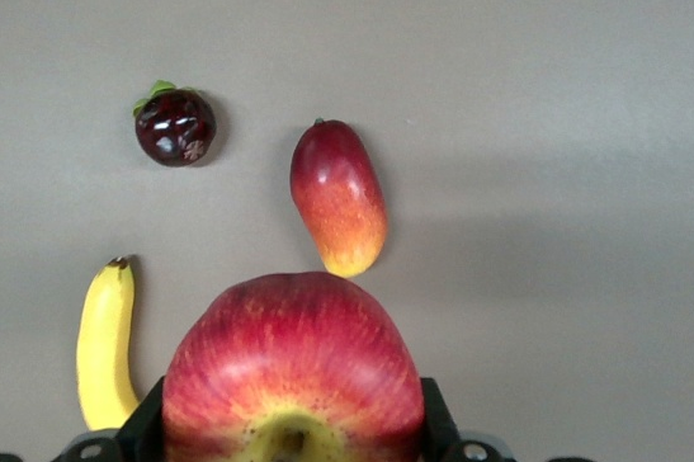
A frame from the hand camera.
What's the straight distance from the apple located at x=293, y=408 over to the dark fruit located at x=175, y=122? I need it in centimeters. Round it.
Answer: 29cm
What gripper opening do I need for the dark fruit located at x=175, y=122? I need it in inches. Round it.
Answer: 2in
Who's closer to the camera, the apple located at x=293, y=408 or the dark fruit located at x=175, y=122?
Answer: the apple
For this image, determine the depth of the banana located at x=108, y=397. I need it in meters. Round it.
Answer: 0.41m
